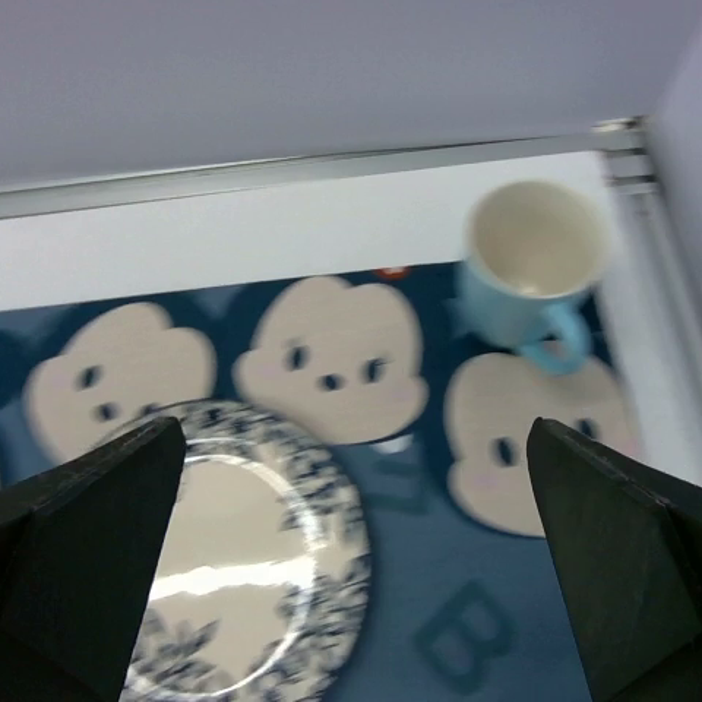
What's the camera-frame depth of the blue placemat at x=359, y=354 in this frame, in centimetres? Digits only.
42.1
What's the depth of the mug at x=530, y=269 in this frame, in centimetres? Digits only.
39.3
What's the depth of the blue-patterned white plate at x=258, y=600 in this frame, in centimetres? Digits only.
35.7
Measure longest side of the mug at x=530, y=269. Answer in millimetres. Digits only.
113
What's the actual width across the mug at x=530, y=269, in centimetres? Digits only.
7.3
